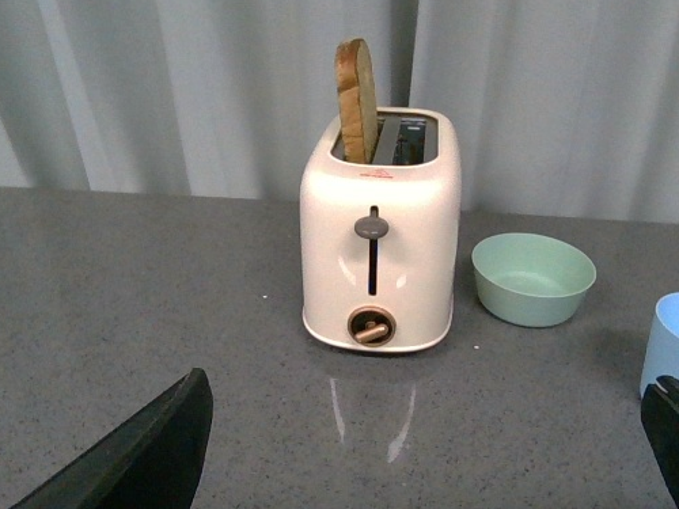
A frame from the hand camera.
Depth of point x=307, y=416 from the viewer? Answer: Roughly 413mm
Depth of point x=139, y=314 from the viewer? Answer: Roughly 536mm
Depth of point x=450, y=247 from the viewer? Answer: Roughly 420mm
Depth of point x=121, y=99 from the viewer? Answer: Roughly 734mm
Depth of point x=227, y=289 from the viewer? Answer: Roughly 572mm
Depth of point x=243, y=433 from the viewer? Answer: Roughly 400mm
